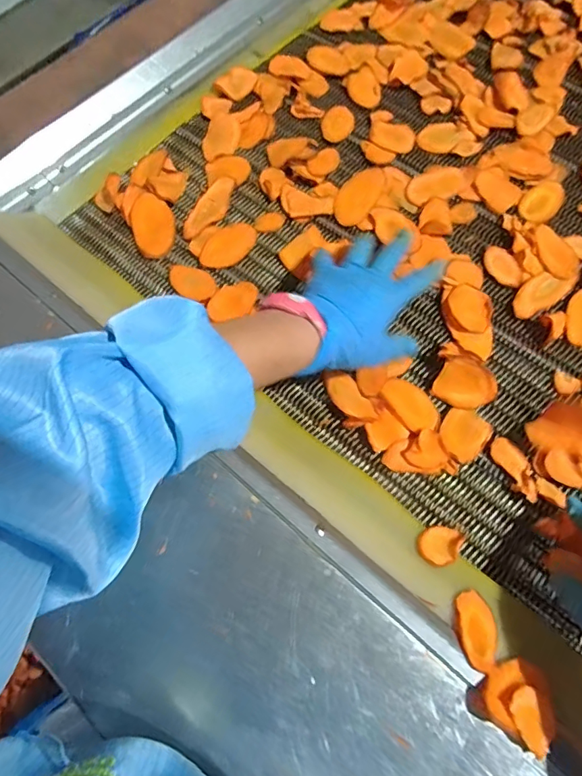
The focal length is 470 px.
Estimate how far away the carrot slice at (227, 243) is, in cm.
49.3
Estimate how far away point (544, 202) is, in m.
0.490
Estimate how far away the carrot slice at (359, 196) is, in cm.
51.0
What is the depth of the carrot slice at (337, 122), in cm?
54.3
